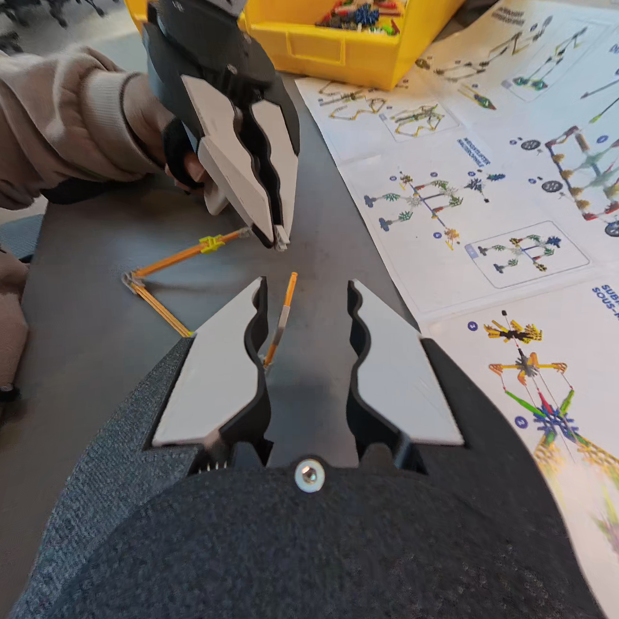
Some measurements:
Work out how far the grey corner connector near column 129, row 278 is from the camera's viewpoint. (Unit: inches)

9.2 inches

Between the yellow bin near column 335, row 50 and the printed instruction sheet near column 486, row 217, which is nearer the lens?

the printed instruction sheet

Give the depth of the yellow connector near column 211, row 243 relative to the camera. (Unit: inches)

8.1 inches

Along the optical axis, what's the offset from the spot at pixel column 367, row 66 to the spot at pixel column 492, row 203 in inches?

-2.8 inches

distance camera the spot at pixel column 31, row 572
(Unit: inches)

5.8 inches

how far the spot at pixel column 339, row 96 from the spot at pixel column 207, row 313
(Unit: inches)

12.5 inches

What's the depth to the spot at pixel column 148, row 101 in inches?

7.6 inches

